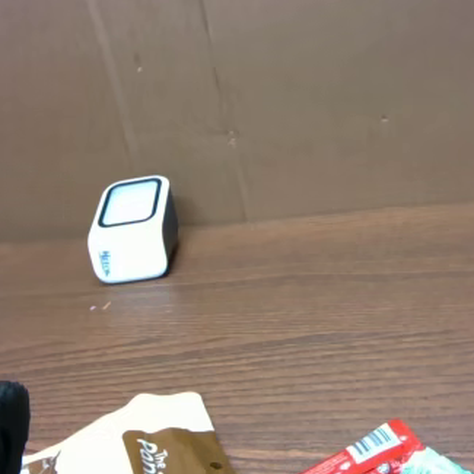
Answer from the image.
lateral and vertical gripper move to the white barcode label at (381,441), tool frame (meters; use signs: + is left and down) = -0.075, 0.165
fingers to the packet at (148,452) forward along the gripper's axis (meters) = 0.133
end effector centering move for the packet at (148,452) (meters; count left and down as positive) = 0.068, 0.168
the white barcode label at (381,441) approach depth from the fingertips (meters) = 0.140
